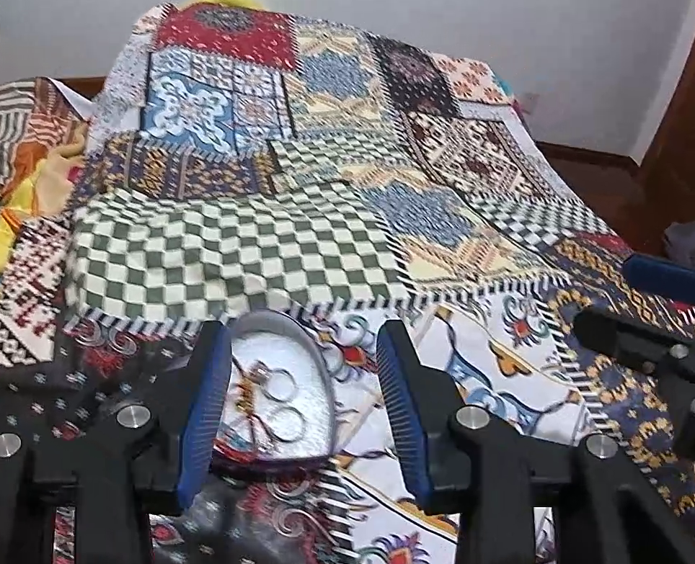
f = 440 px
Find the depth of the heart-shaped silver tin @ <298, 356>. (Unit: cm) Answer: 26.8 cm.
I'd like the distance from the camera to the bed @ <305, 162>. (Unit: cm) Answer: 51.3 cm.
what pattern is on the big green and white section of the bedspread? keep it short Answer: Checkerboard
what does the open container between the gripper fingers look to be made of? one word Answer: Metal
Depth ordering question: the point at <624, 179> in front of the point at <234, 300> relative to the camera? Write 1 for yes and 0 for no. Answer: 0
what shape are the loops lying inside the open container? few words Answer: Round rings
